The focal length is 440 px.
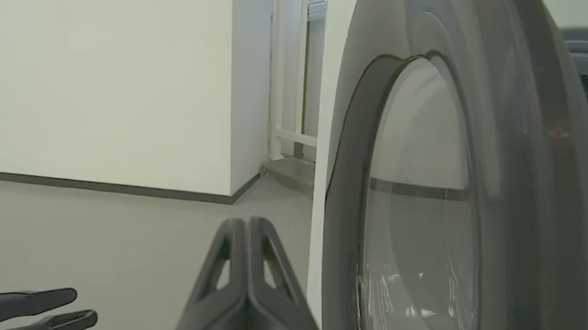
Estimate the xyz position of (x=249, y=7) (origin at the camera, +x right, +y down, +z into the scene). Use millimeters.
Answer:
(-171, -610, 1688)

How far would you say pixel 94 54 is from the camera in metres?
1.661

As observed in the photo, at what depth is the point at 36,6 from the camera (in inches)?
63.62

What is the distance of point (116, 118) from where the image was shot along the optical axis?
1677 mm

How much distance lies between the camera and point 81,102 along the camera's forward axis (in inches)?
66.10

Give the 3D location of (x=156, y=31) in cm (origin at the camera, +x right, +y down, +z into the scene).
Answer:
(-51.3, -50.0, 158.8)

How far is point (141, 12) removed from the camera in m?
1.583

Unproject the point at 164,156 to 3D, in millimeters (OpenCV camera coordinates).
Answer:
(-507, -32, 1680)

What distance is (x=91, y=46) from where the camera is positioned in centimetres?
165.9

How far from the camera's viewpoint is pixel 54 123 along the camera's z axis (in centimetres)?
172.5

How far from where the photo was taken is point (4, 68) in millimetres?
1692

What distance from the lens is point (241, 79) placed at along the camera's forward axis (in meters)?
1.703
